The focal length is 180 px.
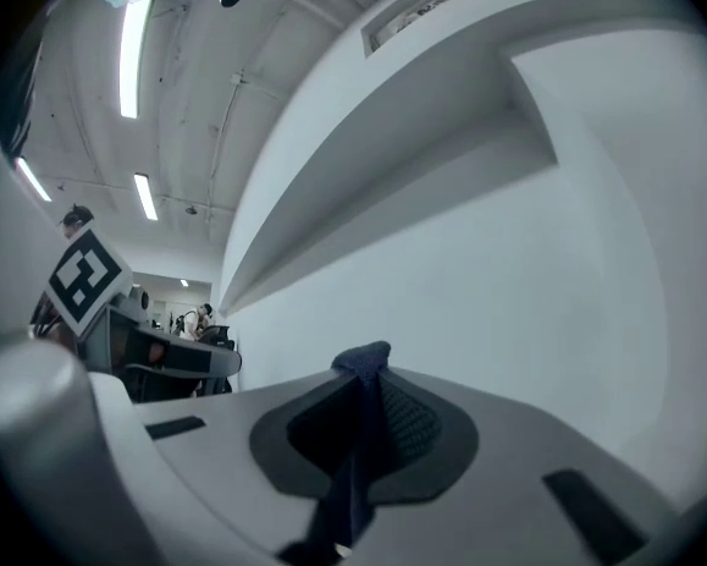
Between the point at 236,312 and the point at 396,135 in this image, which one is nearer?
the point at 396,135

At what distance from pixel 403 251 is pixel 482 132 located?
0.271 metres

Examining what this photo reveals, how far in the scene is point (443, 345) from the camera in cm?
26.5

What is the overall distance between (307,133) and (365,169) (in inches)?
8.19

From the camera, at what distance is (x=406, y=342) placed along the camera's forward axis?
1.048 ft

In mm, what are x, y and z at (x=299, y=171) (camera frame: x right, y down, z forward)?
(-126, -251, 375)

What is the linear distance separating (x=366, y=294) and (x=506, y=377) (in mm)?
300

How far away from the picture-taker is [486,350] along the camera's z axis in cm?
21.4

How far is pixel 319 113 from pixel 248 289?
139.0 centimetres

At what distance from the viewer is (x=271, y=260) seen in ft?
2.980

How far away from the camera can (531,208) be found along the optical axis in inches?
6.94

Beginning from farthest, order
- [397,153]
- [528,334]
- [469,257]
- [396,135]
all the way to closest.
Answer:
[397,153], [396,135], [469,257], [528,334]

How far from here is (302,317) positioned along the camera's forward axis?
0.637 meters

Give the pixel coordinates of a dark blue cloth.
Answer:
[364, 358]

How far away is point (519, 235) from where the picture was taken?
0.191 meters

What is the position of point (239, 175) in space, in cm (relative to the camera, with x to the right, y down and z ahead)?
(-146.5, -133.9, 196.0)

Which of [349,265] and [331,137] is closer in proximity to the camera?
[331,137]

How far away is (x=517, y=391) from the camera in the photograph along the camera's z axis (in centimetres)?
17.1
